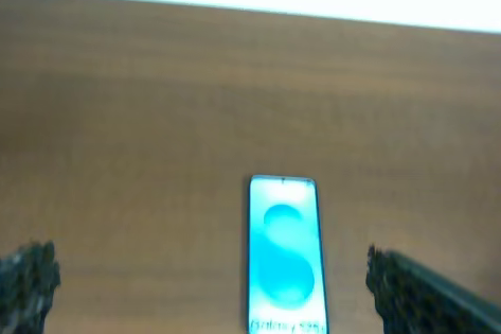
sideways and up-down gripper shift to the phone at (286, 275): 6 cm to the right, 19 cm down.
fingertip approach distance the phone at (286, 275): 17 cm.
